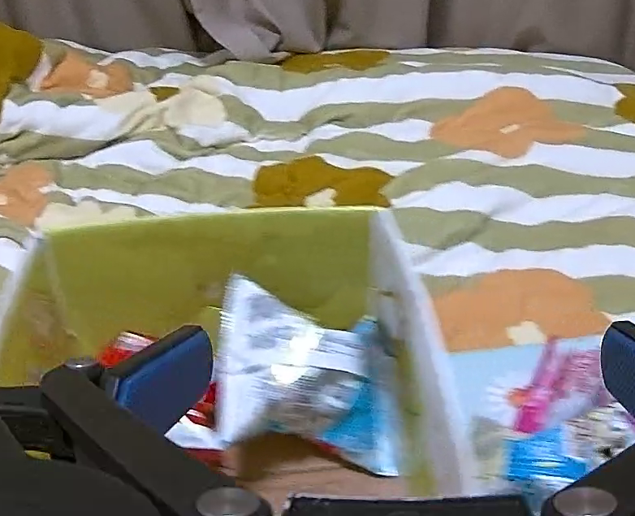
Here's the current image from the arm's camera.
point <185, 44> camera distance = 141cm
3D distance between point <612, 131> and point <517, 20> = 50cm
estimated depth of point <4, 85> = 102cm
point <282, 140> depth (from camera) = 107cm
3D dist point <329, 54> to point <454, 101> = 37cm
